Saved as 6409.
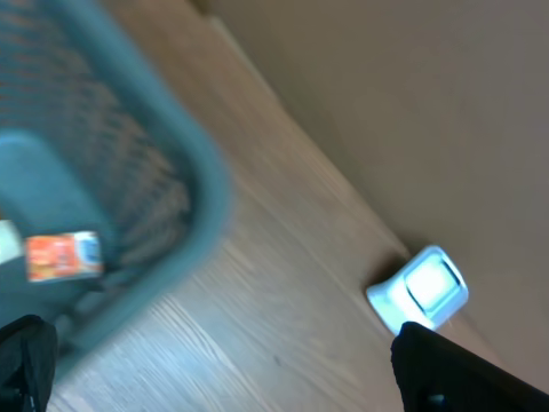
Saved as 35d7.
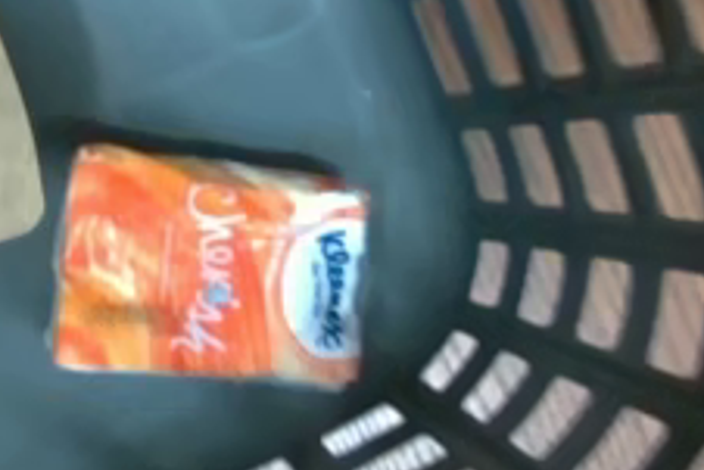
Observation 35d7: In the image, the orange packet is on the left.
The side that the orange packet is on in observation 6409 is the left.
